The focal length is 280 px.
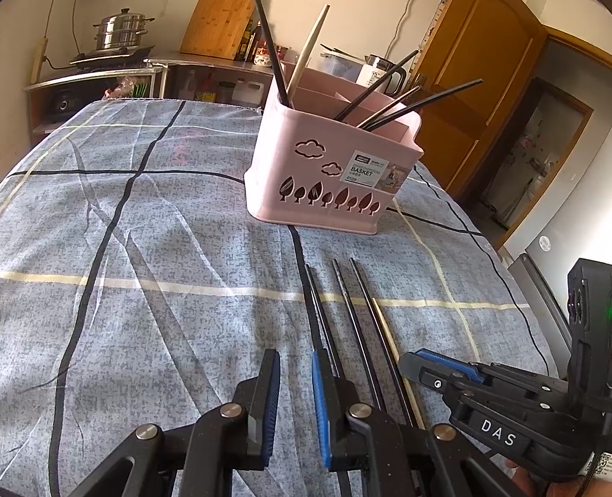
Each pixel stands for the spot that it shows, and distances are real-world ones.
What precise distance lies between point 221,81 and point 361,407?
1.58m

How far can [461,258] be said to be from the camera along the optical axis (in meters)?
0.34

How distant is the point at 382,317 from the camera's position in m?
0.21

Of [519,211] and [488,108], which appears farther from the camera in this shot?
[519,211]

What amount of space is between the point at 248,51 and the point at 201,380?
1592mm

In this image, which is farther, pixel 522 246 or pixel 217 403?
pixel 522 246

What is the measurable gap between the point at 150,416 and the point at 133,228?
14.9 centimetres

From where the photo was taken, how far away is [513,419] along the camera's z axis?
7.9cm

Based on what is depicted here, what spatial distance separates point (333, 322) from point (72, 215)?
0.807 ft

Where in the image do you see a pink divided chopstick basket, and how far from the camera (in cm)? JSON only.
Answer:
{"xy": [328, 168], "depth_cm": 23.9}

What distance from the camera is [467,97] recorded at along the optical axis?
1248mm

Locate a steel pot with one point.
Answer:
(122,29)

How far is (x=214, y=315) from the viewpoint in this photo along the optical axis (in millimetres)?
168

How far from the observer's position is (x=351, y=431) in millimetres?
67

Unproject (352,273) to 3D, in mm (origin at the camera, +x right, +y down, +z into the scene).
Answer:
(42, 22, 245)

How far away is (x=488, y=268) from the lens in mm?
356

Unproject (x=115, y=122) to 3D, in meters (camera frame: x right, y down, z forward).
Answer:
(-0.301, -0.216, 0.335)

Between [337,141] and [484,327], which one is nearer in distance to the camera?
[337,141]

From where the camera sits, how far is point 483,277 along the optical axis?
0.33 metres
